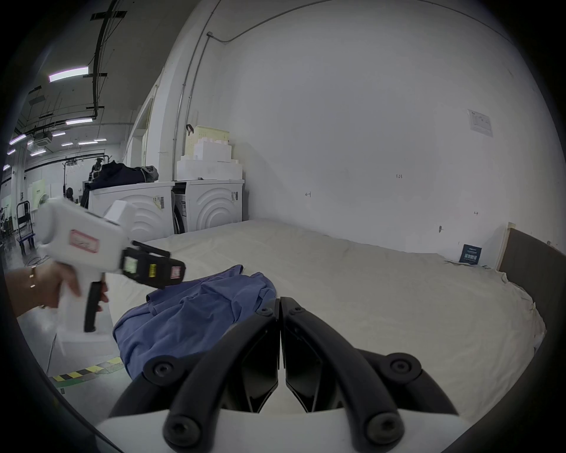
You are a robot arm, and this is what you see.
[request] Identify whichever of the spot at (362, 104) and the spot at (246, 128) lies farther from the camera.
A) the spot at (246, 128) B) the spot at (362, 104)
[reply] A
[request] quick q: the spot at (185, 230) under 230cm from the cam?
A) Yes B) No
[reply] A
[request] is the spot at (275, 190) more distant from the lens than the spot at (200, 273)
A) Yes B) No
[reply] A
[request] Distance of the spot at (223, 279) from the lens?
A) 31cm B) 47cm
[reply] B
